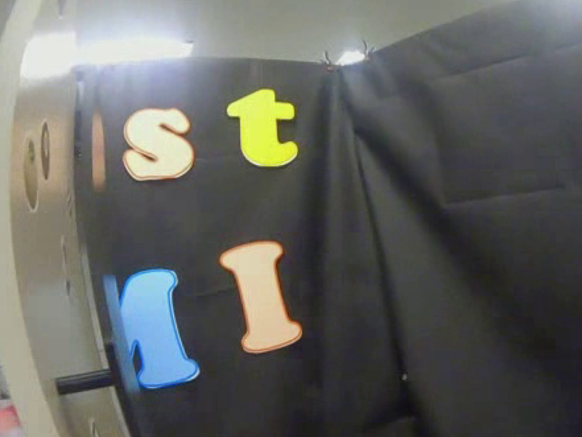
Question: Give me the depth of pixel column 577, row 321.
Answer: ~66.4 centimetres.

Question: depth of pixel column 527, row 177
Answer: ~78.6 centimetres.

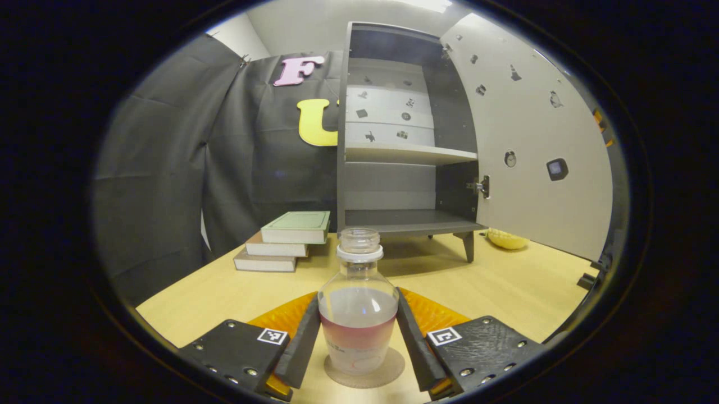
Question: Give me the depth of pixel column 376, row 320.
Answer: ~9.8 centimetres.

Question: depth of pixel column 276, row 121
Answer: ~75.9 centimetres.

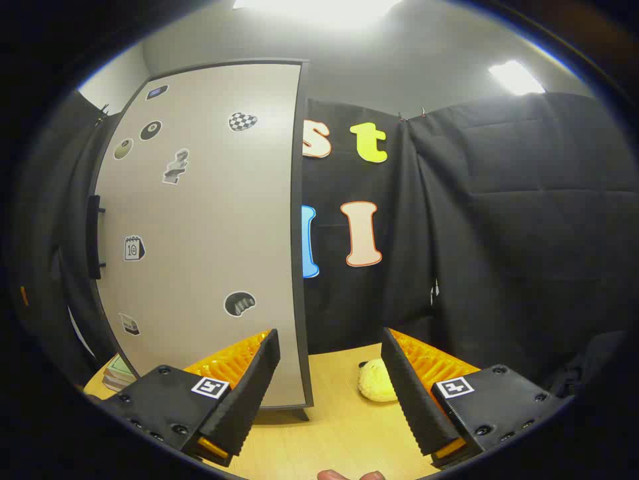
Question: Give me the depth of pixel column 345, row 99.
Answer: ~105.4 centimetres.

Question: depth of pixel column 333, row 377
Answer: ~61.0 centimetres.

